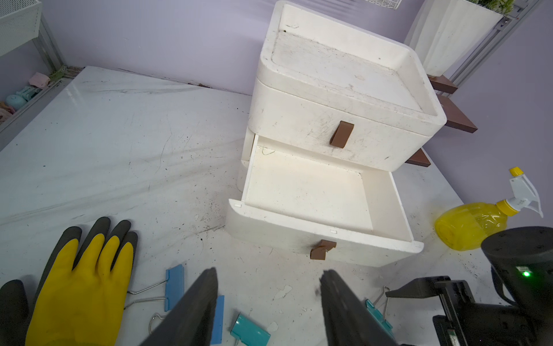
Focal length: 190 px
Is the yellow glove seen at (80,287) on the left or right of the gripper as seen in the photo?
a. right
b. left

b.

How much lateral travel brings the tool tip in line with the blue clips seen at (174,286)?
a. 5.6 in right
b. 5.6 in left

b.

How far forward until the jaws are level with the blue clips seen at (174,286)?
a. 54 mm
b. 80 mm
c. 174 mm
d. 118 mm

d.

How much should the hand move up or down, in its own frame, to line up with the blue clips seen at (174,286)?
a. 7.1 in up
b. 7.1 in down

b.

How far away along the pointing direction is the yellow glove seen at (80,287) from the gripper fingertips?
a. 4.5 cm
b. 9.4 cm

b.

